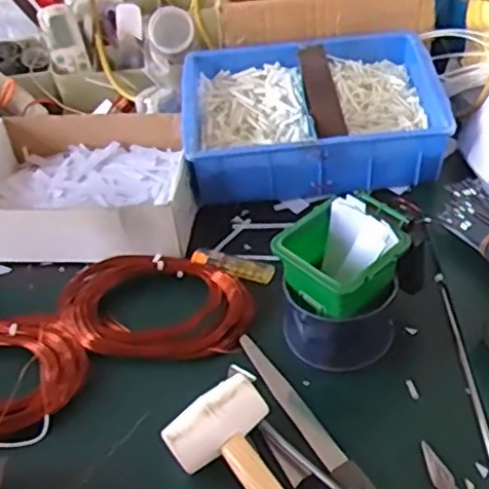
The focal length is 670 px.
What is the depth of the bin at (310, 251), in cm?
56.3
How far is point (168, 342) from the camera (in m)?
0.630
